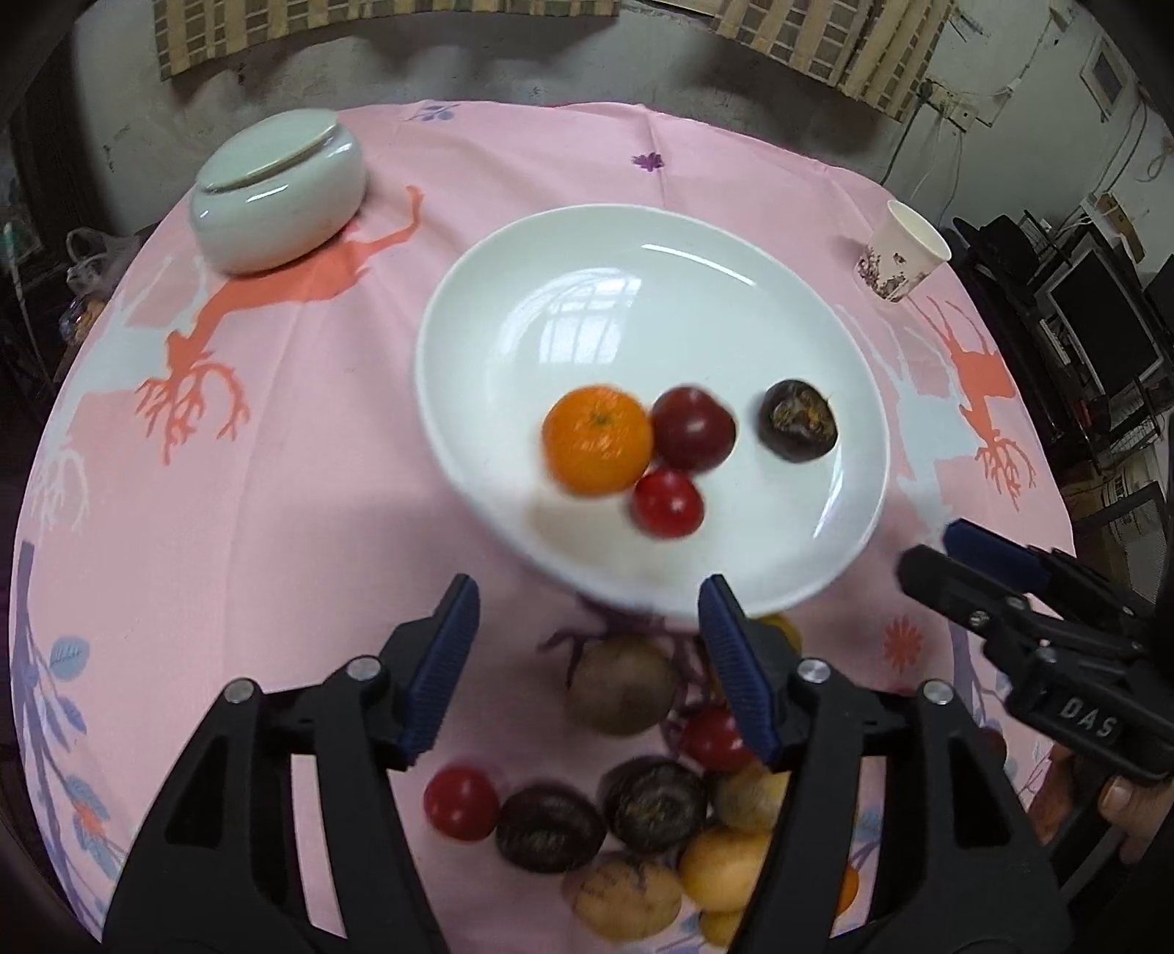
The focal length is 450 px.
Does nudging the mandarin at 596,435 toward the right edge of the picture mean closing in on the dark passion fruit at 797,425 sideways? yes
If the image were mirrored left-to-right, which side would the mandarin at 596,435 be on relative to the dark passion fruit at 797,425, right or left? right
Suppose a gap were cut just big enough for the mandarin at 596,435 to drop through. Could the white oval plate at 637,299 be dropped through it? no
